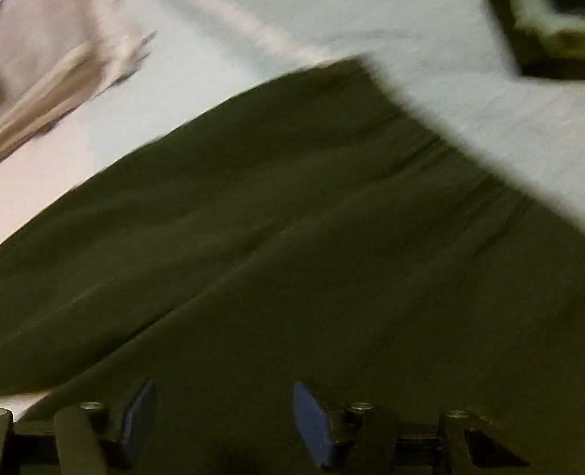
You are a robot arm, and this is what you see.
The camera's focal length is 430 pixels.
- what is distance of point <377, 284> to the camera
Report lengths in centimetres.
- around 24.3 cm
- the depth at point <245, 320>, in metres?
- around 0.248 m
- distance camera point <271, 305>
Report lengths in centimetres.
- around 24.9 cm
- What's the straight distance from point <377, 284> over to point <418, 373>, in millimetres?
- around 58 mm
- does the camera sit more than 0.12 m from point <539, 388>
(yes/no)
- yes
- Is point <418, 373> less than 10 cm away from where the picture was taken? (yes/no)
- no
